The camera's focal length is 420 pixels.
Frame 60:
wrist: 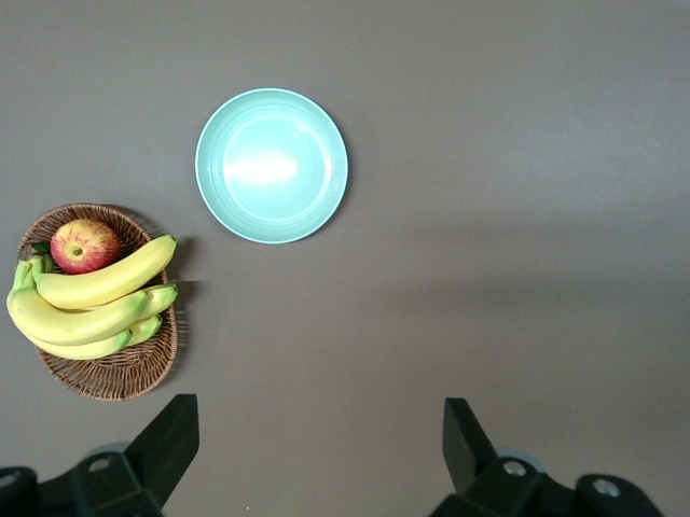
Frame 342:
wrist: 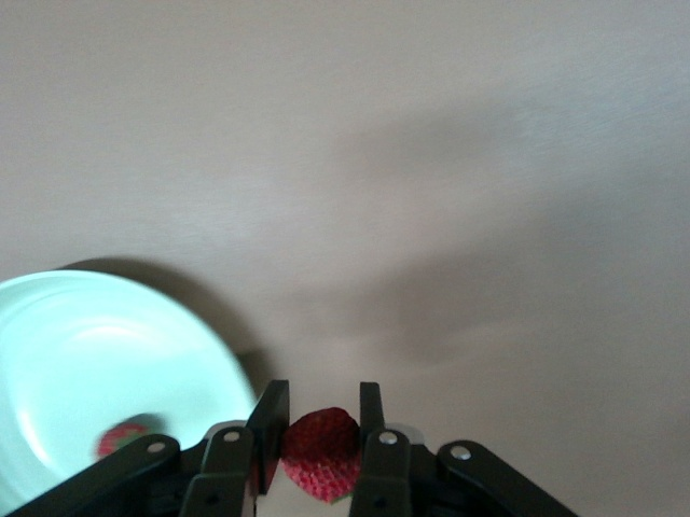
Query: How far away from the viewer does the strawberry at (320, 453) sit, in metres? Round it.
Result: About 0.14 metres.
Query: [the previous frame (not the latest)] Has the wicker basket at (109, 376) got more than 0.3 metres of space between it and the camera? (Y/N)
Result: Y.
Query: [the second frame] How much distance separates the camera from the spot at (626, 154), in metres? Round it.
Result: About 0.22 metres.
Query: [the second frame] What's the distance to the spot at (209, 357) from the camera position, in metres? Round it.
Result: About 0.24 metres.
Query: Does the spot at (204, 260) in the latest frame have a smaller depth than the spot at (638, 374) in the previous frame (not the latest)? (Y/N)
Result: Y.
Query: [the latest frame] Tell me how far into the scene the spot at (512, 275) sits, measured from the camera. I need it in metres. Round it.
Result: About 0.24 metres.
